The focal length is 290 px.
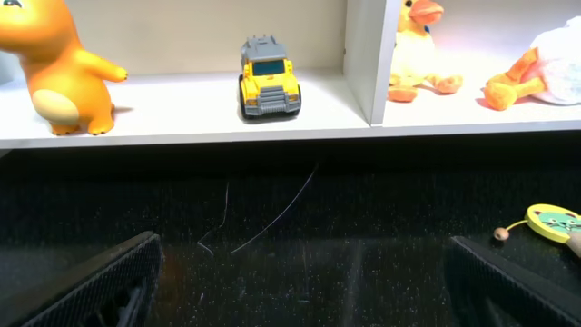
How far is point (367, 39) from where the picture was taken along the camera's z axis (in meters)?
0.32

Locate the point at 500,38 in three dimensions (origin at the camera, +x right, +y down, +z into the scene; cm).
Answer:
(32.5, -19.0, 43.9)

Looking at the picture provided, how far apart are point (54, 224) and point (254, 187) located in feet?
0.76

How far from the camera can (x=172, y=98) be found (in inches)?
15.14

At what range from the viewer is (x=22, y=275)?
275mm

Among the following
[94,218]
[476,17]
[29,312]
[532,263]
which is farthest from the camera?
[476,17]

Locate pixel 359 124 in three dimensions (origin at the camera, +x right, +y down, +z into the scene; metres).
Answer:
(0.081, -0.043, 0.319)

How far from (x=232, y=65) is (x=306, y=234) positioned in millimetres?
294

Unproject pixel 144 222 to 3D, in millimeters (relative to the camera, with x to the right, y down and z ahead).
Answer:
(-158, 65, 329)

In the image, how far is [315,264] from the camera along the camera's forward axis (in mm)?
279

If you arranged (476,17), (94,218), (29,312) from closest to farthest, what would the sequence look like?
1. (29,312)
2. (94,218)
3. (476,17)

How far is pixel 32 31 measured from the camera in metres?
0.25

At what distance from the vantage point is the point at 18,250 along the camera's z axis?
30.0 cm

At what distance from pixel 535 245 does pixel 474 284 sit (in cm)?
30.3

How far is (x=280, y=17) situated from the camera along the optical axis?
424mm

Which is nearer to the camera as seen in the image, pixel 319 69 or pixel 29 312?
pixel 29 312

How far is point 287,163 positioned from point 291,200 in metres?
0.08

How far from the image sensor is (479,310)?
78 millimetres

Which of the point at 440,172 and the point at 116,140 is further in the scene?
the point at 440,172

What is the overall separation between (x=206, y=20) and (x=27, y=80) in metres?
0.23

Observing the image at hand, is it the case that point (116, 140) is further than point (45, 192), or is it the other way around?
point (45, 192)

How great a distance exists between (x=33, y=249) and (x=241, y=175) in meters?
0.24

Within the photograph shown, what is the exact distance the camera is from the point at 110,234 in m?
0.32
